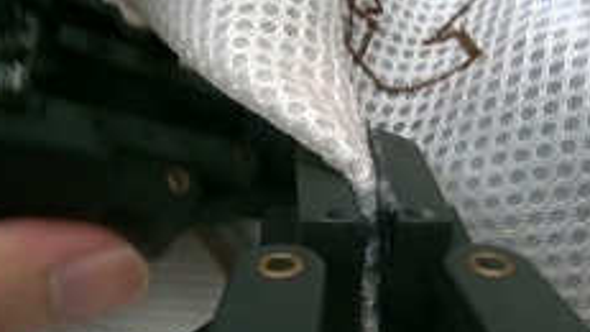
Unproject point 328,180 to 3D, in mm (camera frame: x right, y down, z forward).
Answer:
(5, 2, 90)

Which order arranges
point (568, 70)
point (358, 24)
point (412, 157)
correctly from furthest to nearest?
point (358, 24)
point (568, 70)
point (412, 157)

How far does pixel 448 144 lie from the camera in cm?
13.0

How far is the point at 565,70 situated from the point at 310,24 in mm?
58

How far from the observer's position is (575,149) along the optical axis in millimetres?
113

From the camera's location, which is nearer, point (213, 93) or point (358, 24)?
point (213, 93)

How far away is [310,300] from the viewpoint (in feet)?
0.213

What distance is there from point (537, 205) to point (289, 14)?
2.62 inches

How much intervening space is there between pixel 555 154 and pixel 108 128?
9.3 centimetres

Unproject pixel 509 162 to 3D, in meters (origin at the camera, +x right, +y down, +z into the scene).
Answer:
(0.047, -0.001, 0.119)

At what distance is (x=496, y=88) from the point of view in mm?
129

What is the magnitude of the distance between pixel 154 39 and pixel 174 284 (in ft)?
0.233

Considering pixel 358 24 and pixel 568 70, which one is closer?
pixel 568 70

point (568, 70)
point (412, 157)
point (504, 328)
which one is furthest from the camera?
point (568, 70)

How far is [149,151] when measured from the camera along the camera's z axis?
11.4cm

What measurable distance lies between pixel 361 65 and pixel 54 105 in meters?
0.079

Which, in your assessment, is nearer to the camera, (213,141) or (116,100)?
(213,141)

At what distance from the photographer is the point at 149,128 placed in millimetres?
122

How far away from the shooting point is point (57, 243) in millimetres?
102

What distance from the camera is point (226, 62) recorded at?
10.6cm

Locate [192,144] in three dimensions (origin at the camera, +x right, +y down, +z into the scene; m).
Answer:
(-0.020, -0.004, 0.110)

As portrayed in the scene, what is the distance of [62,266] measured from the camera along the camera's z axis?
102 millimetres

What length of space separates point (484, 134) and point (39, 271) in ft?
0.312
